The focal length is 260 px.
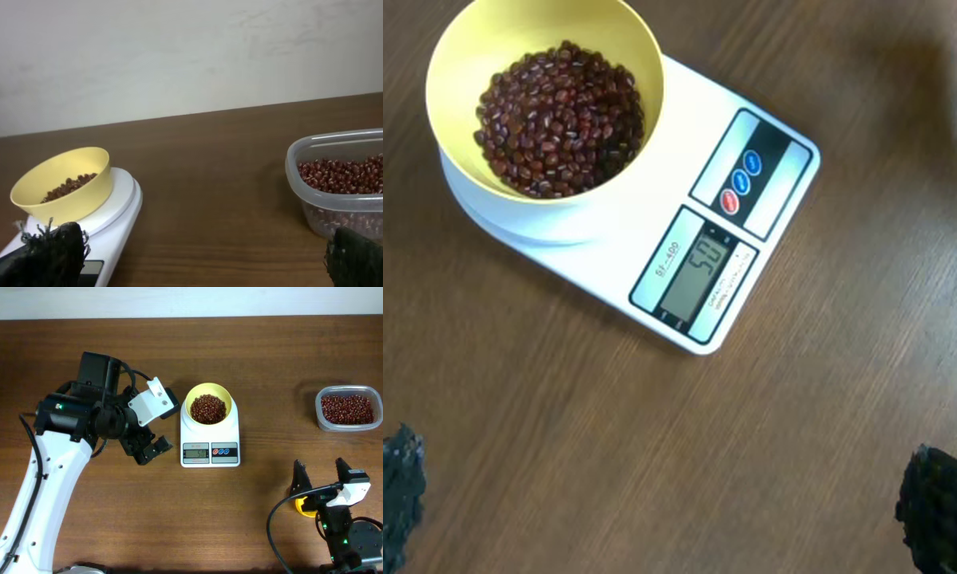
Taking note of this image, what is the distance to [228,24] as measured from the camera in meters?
0.53

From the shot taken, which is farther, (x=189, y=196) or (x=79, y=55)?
(x=79, y=55)

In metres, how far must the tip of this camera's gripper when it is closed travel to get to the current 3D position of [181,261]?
0.21

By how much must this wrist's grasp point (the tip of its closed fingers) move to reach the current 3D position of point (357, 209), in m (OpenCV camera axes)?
(0.136, 0.023, 0.117)

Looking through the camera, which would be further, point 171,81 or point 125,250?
point 171,81

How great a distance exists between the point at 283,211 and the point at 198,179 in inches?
5.64

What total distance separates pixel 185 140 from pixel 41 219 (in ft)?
0.95

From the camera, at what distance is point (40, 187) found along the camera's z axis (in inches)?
14.51

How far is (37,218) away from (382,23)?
656 mm

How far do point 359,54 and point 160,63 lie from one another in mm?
425

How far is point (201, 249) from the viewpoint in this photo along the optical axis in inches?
11.62

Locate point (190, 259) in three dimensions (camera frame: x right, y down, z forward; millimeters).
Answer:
(0, 128, 286)

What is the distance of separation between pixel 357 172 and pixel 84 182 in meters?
0.36

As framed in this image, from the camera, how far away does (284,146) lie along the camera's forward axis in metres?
0.44

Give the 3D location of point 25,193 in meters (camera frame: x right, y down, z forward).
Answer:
(-0.212, 0.064, 0.344)

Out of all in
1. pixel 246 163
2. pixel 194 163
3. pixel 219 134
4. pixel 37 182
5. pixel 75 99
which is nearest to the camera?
pixel 37 182

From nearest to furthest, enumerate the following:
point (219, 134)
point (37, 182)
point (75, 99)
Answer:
point (37, 182) → point (219, 134) → point (75, 99)

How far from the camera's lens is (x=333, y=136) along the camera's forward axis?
0.984 feet

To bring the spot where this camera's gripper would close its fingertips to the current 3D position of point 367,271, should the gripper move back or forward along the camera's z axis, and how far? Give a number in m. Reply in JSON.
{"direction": "back", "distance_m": 0.024}

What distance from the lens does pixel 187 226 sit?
1.079ft

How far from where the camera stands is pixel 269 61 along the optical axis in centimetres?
55.1

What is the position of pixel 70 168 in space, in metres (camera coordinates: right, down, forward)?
(-0.177, 0.037, 0.393)

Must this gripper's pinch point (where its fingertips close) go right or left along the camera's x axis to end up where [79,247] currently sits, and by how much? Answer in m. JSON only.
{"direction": "left", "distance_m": 0.046}

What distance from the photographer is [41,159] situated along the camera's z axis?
0.59 metres

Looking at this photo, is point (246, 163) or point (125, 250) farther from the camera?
point (246, 163)

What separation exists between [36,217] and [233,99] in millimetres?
450

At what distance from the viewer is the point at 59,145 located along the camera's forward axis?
64.5 centimetres
